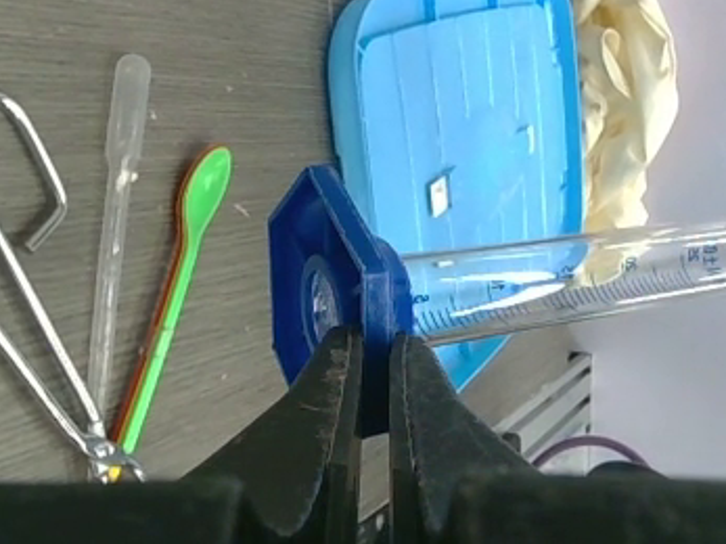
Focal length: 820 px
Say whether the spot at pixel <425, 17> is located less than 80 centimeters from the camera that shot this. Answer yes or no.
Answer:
Yes.
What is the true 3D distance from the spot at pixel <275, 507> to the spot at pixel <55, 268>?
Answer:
I'd say 22.1 centimeters.
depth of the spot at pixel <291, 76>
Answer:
Depth: 37.4 centimeters.
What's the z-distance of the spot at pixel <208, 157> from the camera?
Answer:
Looks like 31.6 centimeters.
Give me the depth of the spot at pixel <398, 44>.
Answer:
Maybe 44.0 centimeters.
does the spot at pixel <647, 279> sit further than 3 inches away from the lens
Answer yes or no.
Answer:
Yes.
